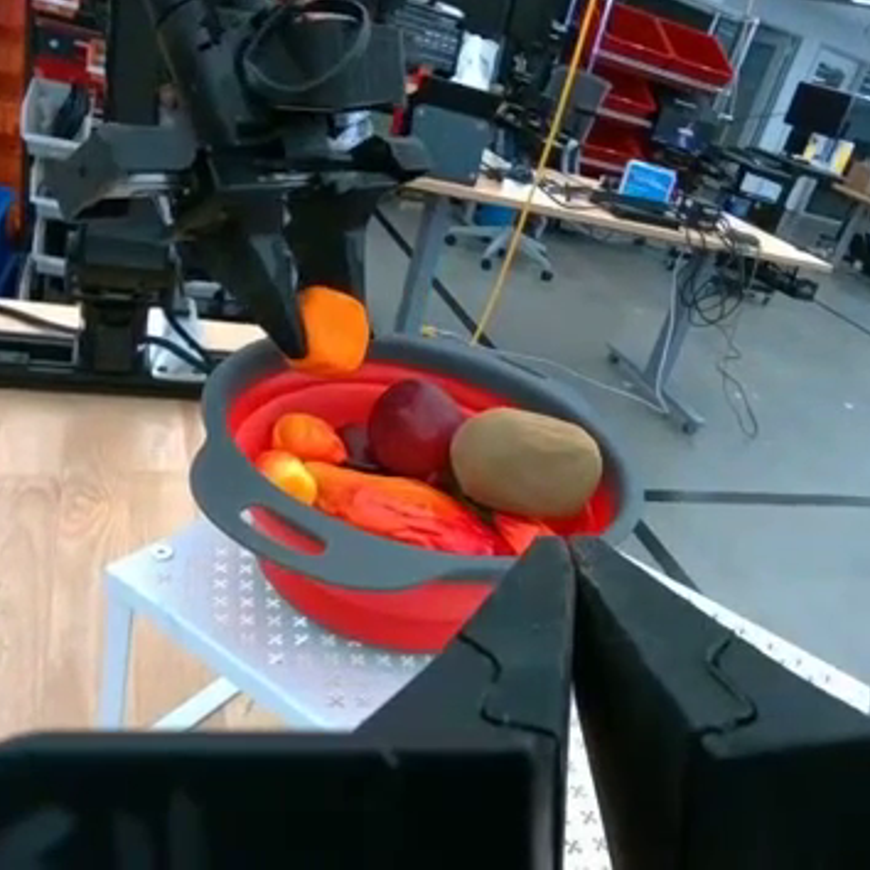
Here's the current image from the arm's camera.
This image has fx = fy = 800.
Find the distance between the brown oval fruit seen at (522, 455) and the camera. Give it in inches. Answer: 14
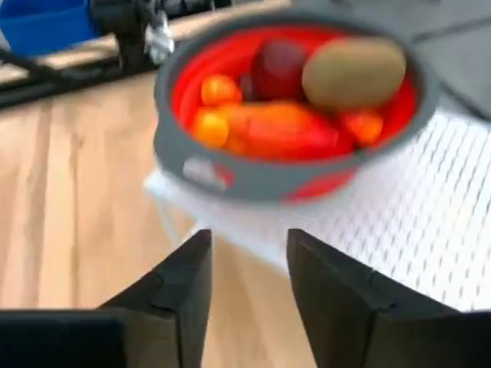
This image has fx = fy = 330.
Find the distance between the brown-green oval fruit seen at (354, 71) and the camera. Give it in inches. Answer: 9
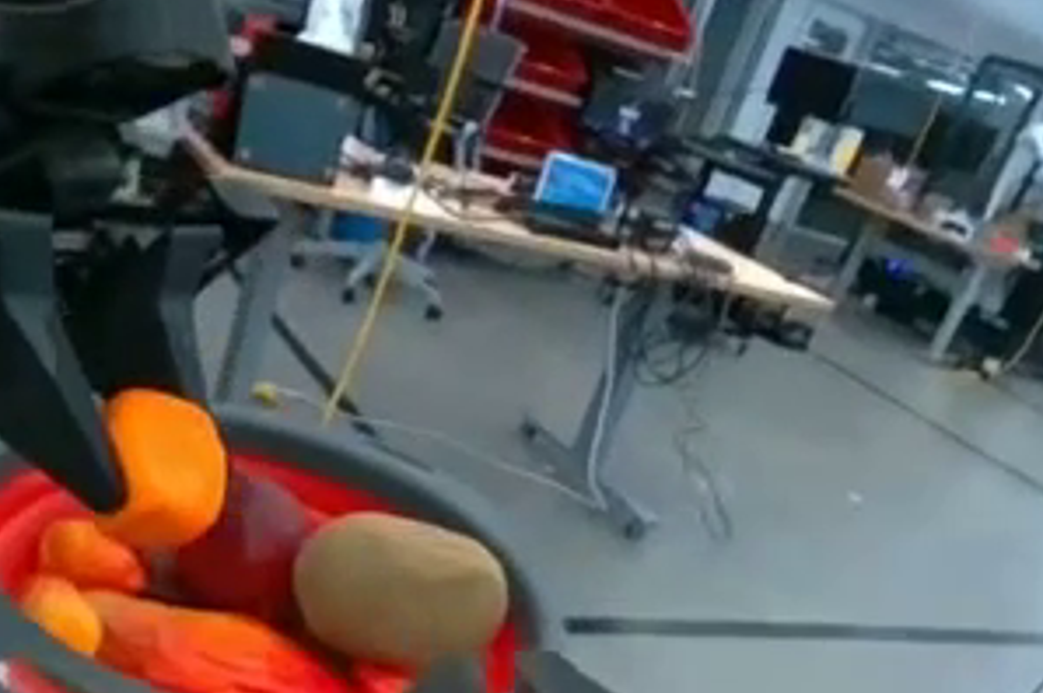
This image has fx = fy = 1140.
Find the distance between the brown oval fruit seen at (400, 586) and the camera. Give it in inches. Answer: 14
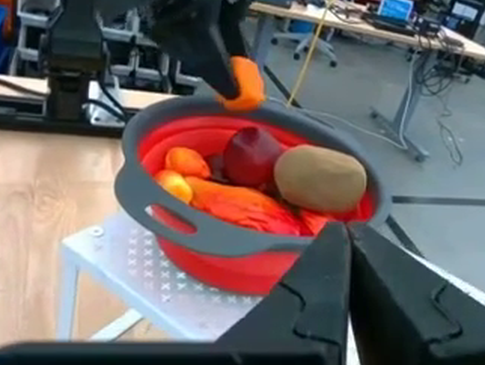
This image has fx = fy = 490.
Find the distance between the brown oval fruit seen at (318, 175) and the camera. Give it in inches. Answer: 14
